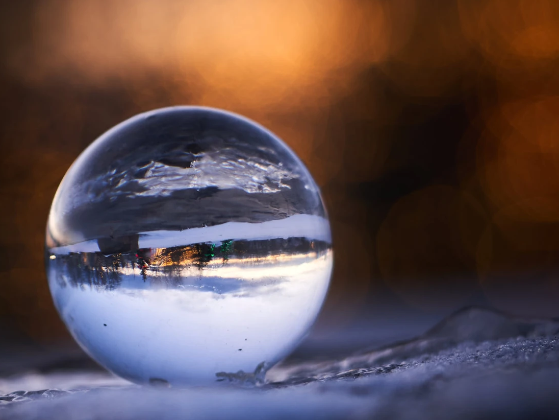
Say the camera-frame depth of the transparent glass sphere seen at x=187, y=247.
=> 0.257 metres.
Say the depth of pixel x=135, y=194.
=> 0.263 metres.
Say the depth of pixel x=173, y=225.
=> 0.258 metres.
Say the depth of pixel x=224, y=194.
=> 0.261 metres.
